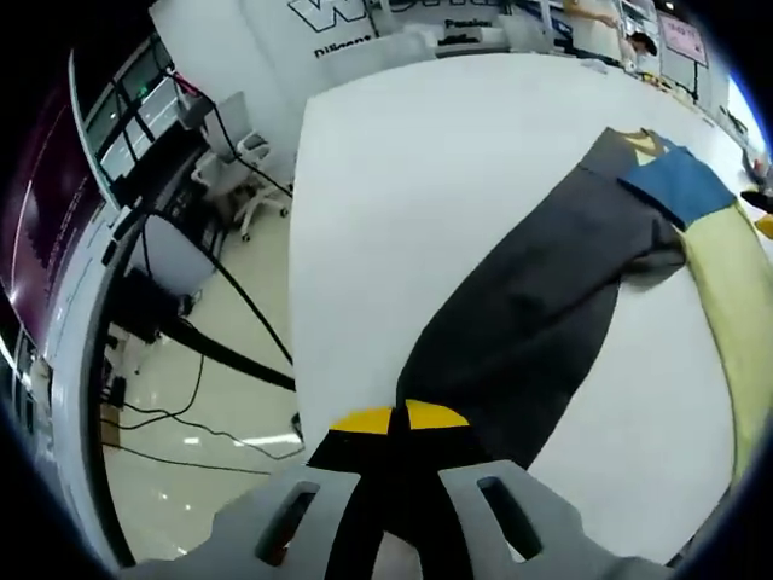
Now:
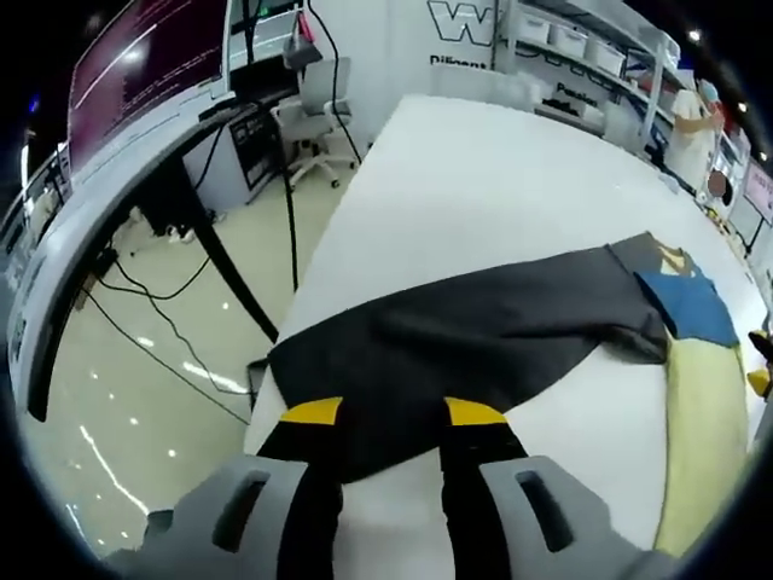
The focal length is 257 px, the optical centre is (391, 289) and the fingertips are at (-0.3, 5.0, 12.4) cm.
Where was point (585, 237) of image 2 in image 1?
[553, 169]
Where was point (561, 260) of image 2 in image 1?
[547, 206]
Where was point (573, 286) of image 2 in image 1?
[571, 230]
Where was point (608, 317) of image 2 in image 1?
[618, 246]
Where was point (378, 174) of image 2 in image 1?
[317, 197]
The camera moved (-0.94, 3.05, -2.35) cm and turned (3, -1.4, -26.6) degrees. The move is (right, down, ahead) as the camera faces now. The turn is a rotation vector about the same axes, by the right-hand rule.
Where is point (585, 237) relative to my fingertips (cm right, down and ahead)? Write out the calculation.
Same point in image 1: (553, 169)
Lens distortion: too large to triangulate
Depth ≈ 21.2 cm
Right of the camera ≈ 20.6 cm
Down from the camera ≈ -5.6 cm
From the fingertips = (right, down, depth) - fingertips = (20.6, -5.6, 21.2) - (-0.3, 5.0, 12.4) = (20.9, -10.6, 8.8) cm
Between the fingers? no
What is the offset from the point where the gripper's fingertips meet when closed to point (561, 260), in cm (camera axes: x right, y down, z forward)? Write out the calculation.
Same point in image 1: (547, 206)
Lens distortion: too large to triangulate
Depth ≈ 18.8 cm
Right of the camera ≈ 14.8 cm
Down from the camera ≈ -2.6 cm
From the fingertips = (right, down, depth) - fingertips = (14.8, -2.6, 18.8) - (-0.3, 5.0, 12.4) = (15.1, -7.6, 6.4) cm
Between the fingers? no
